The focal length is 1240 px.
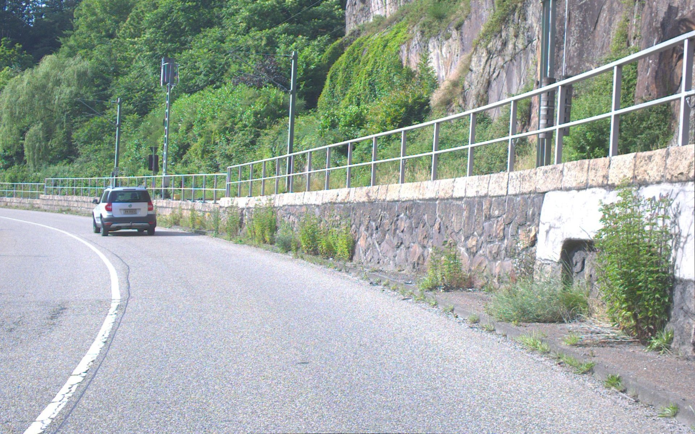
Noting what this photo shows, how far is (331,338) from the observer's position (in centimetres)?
1311

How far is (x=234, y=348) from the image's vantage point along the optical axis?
486 inches

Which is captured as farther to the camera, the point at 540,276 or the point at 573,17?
the point at 573,17

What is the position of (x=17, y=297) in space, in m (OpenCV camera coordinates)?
(-4.83, 1.25, 18.27)

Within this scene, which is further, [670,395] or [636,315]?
[636,315]

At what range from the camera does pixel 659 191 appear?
11652mm

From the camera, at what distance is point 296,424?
8368mm

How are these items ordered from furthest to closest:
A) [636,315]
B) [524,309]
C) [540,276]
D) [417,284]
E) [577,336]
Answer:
[417,284], [540,276], [524,309], [577,336], [636,315]

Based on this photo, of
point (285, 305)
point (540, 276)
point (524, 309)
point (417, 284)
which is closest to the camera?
point (524, 309)

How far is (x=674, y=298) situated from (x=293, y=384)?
11.3ft

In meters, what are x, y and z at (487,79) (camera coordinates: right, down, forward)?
(5.57, -5.18, 48.42)

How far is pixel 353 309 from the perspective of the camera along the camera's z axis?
53.6 ft

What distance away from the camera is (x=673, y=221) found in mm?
10892

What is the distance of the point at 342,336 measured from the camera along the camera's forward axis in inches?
526

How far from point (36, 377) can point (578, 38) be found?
24.3 meters

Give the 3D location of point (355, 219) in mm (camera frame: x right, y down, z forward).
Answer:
(209, 142, 25161)

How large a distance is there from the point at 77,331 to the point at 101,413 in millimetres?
5392

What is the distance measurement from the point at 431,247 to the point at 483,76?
28638mm

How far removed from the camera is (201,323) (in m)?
14.8

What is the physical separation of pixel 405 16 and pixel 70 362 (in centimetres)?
6956

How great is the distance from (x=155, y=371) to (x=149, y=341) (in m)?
2.25

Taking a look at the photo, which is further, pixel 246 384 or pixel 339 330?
pixel 339 330

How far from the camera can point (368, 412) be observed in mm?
8697
